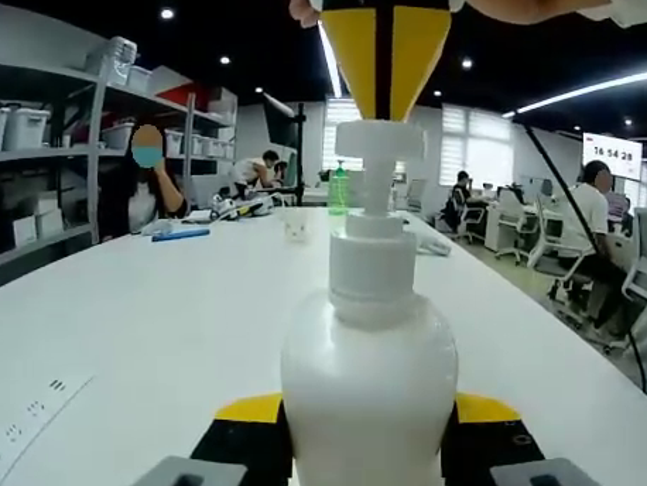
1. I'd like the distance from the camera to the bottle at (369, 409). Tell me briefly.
From where the picture was taken, the bottle at (369, 409) is about 7.3 centimetres away.
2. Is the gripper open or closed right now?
The gripper is open, with its jaws apart on either side of the white bottle.
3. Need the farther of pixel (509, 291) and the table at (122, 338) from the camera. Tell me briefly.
Comparing the table at (122, 338) and pixel (509, 291), the more distant object is pixel (509, 291).
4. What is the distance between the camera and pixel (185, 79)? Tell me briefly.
In this image, the depth of pixel (185, 79) is roughly 359.1 centimetres.
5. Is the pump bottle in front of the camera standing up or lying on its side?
It is standing upright on the table.
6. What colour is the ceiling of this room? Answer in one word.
Black
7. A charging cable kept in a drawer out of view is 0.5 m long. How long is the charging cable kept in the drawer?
The charging cable is 0.5 m long.
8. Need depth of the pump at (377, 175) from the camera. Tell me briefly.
The camera sees the pump at (377, 175) at a depth of 8.3 centimetres.
